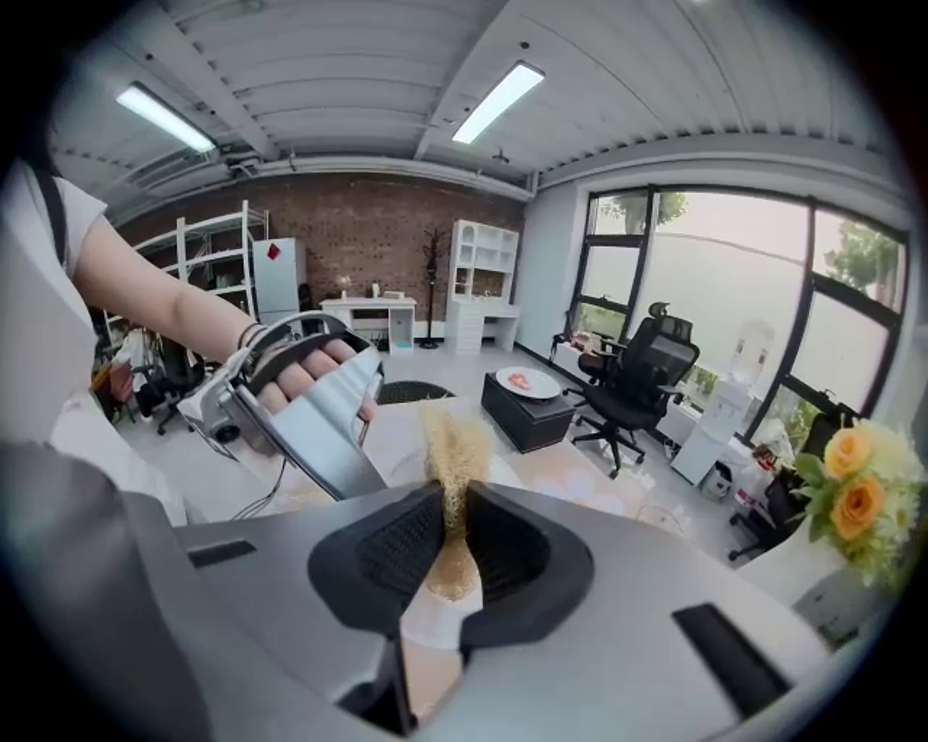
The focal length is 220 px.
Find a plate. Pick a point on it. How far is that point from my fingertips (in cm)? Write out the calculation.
Where the fingertips would meet: at (445, 478), depth ≈ 10.7 cm
Plate: at (540, 384), depth ≈ 50.3 cm
Forward = object depth − fingertip depth = 50.3 − 10.7 = 39.6 cm
Right of the fingertips ≈ 20.1 cm
Down from the fingertips ≈ -3.1 cm
Straight-line distance = √(forward² + right² + down²) = √(39.6² + 20.1² + (-3.1)²) = 44.5 cm
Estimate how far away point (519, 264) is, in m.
3.439
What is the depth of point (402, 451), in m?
0.428
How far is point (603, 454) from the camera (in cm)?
151.3
